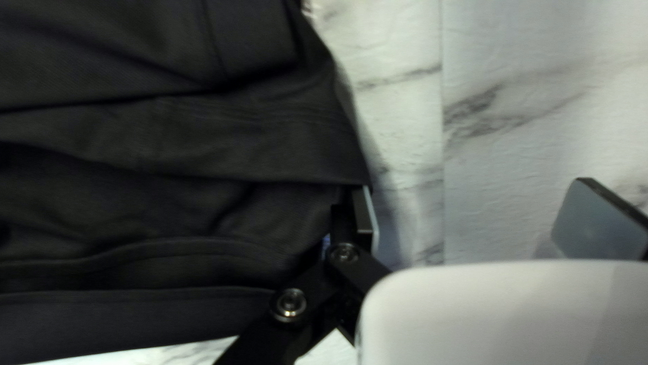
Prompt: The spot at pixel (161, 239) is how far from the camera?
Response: 15.8 cm

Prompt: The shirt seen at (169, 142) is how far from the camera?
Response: 14.4 cm

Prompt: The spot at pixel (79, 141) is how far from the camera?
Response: 13.8 cm

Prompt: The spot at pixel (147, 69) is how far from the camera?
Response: 13.7 cm

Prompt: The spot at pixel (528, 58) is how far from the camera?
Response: 18.2 cm

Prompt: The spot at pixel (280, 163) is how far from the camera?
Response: 15.0 cm

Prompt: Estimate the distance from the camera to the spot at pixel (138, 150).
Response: 14.2 cm

